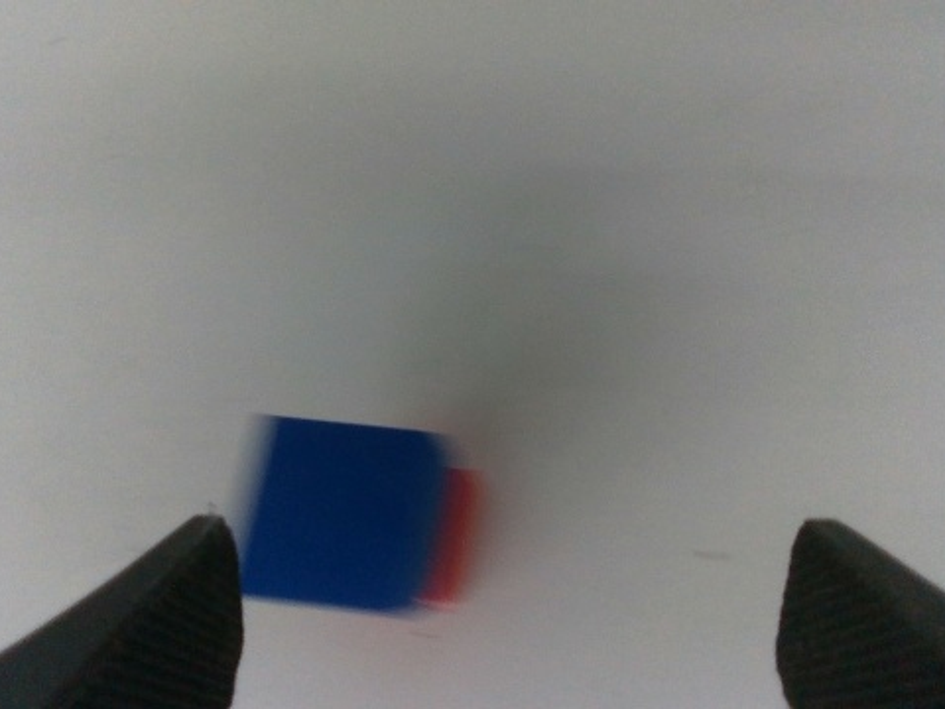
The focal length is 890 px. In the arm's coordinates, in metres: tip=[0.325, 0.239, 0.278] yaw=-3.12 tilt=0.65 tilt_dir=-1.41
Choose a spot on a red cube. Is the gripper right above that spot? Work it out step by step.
Red cube: at (461, 536)
Where the gripper would land: (540, 609)
Error right in the image ~ -0.032 m
Error up in the image ~ 0.030 m
Image right, in the arm's axes = (cos(yaw), sin(yaw)) = (cos(-3.12), sin(-3.12)) = (-1.000, -0.022)
Image up, in the arm's axes = (-sin(yaw), cos(yaw)) = (0.022, -1.000)
Move = error right * image right + error up * image up = -0.032 * (-1.000, -0.022) + 0.030 * (0.022, -1.000) = (0.033, -0.029) m
Goal = tip + move = (0.325, 0.239) + (0.033, -0.029) = (0.358, 0.210) m
Distance to move = sqrt(0.033**2 + (-0.029)**2) = 0.044 m
Lined up (within 0.02 m)? 0.044 >= 0.02, so no
